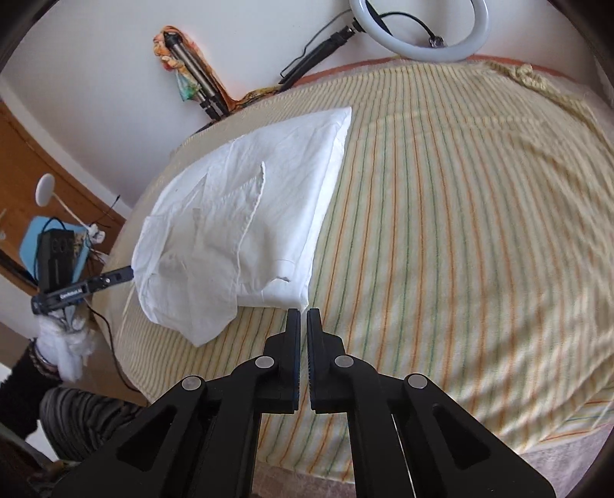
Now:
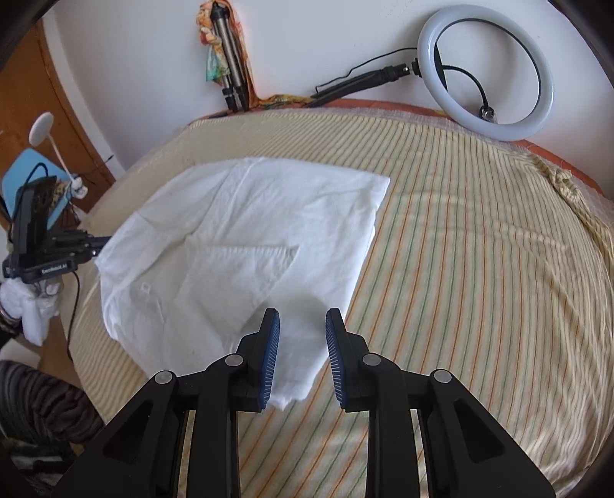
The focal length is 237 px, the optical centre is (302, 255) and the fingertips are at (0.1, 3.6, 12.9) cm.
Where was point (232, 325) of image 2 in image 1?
[234, 242]
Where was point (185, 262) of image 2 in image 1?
[194, 223]
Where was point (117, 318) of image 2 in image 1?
[153, 301]
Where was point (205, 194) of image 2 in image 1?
[203, 175]
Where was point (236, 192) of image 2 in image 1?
[227, 161]
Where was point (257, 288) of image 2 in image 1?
[248, 209]
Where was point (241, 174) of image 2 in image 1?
[227, 148]
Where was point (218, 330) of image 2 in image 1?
[227, 254]
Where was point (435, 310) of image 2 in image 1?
[420, 193]
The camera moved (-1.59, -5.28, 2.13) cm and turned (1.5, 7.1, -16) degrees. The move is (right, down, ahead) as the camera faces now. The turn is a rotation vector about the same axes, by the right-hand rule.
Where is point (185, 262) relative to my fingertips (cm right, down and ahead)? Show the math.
In image 1: (194, 223)
Lens distortion: too large to triangulate
Estimated depth ≈ 16.6 cm
Right of the camera ≈ -9.1 cm
Down from the camera ≈ 0.6 cm
From the fingertips = (right, down, depth) - fingertips = (-9.1, 0.6, 16.6) - (0.1, 3.6, 12.9) = (-9.2, -3.0, 3.7) cm
Would the fingertips close on that exact spot? no
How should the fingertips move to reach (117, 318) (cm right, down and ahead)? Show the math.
In image 1: (153, 301)
Lens distortion: too large to triangulate
Estimated depth ≈ 15.4 cm
Right of the camera ≈ -16.2 cm
Down from the camera ≈ 5.5 cm
From the fingertips = (right, down, depth) - fingertips = (-16.2, 5.5, 15.4) - (0.1, 3.6, 12.9) = (-16.3, 1.9, 2.5) cm
Would the fingertips close on that exact spot? no
